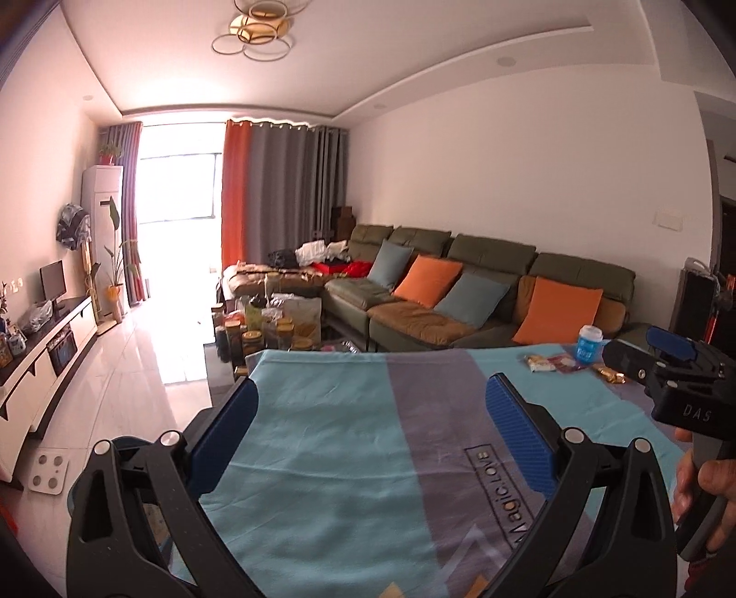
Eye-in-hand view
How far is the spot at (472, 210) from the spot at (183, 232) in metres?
3.43 metres
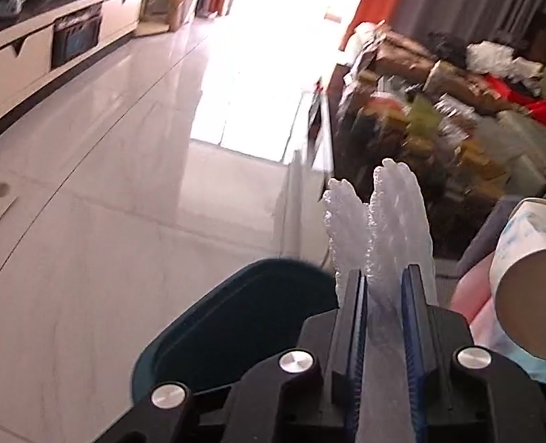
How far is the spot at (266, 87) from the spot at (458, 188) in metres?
1.69 metres
